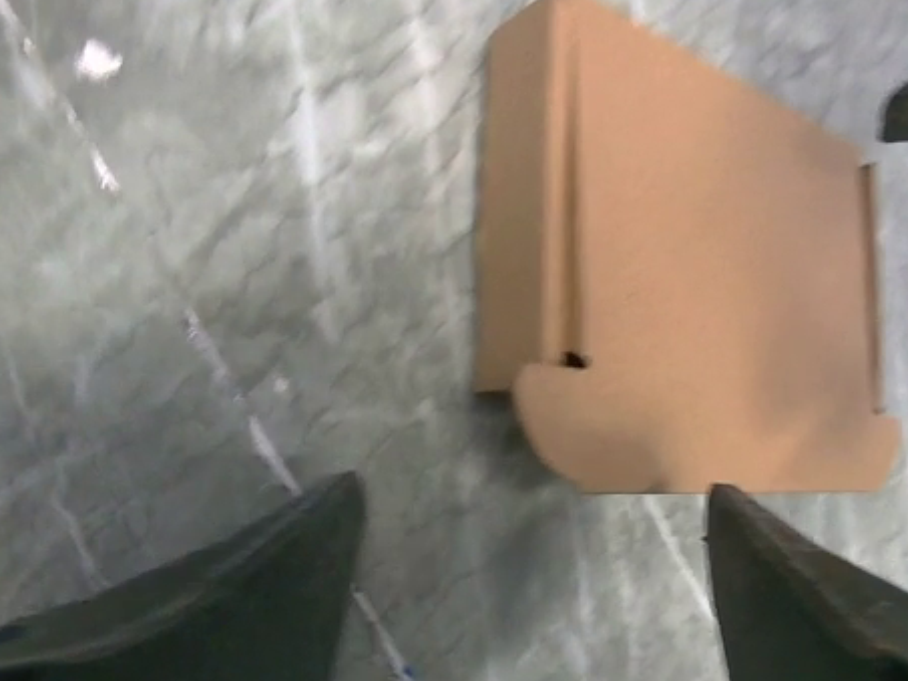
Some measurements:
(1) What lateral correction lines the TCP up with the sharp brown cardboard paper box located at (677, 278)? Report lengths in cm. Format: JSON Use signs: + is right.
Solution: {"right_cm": 3.1}
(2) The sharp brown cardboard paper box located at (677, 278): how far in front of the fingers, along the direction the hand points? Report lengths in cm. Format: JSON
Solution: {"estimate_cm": 5.3}
